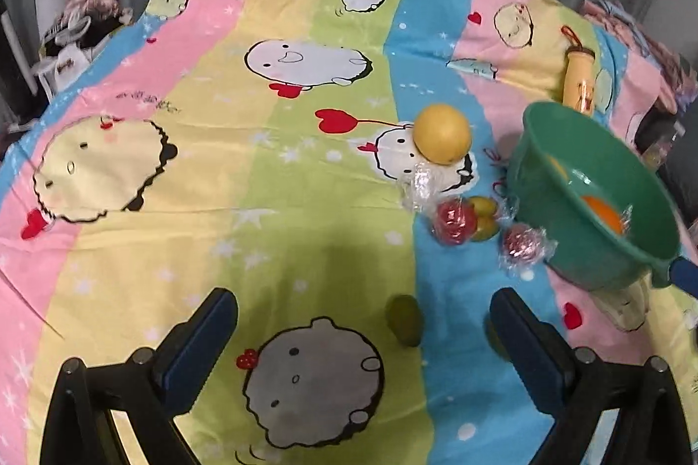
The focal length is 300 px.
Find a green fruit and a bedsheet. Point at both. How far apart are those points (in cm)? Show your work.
Green fruit: at (405, 320), depth ~ 16.3 cm
Bedsheet: at (292, 257), depth ~ 18.1 cm
Gap in the image plane ~ 7.5 cm
Depth gap = 18.1 - 16.3 = 1.8 cm
Straight-line distance = sqrt(gap in the image plane**2 + depth gap**2) = sqrt(7.5**2 + 1.8**2) = 7.7 cm
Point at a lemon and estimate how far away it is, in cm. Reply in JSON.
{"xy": [442, 133], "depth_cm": 25.1}
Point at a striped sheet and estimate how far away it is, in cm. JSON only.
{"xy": [297, 227], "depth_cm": 19.5}
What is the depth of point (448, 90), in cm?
38.6
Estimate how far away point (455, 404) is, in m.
0.136
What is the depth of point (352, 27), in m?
0.436
